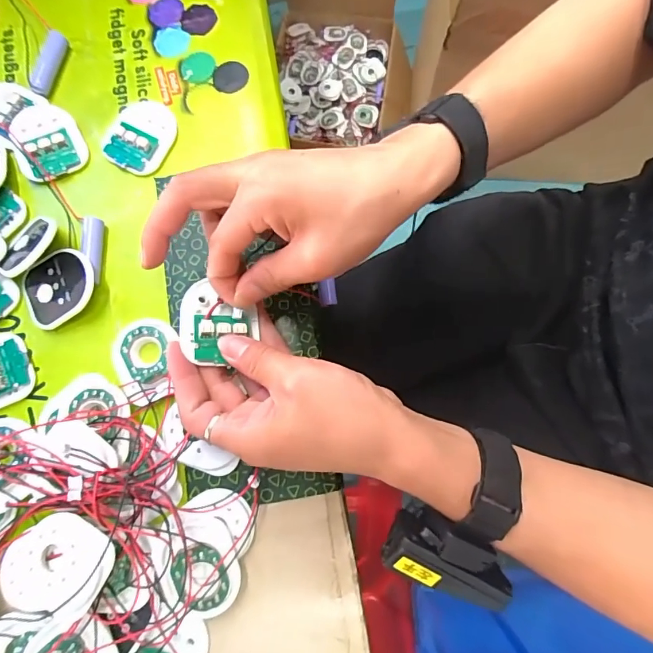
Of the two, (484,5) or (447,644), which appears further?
(484,5)

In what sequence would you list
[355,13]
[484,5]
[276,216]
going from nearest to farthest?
[276,216]
[484,5]
[355,13]

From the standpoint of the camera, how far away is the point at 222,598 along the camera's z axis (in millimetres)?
265

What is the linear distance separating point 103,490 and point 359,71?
112.0 centimetres

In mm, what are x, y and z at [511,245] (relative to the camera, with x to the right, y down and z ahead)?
(170, -74, 397)

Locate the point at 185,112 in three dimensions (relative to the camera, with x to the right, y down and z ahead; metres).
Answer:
(-0.111, -0.168, 0.340)

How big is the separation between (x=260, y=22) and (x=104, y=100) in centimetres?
14.1

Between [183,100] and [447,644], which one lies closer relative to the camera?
[183,100]

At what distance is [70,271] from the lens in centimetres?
30.2

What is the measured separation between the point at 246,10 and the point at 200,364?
0.293 meters

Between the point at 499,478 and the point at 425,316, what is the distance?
20.4 centimetres

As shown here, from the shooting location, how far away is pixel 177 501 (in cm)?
28.6

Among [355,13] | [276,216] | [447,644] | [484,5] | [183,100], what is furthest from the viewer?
[355,13]

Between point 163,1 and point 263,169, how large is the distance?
255 mm

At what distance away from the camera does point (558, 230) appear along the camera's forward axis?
39.3cm

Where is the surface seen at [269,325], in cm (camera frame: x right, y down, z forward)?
(-3.8, -0.1, 29.2)

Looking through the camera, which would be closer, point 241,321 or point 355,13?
point 241,321

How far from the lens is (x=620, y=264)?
0.348m

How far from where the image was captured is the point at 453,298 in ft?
1.334

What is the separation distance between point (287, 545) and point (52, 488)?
15.0 centimetres

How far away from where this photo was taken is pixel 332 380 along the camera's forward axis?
9.06 inches

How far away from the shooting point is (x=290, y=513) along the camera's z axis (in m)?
0.283

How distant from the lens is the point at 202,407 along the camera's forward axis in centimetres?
25.0
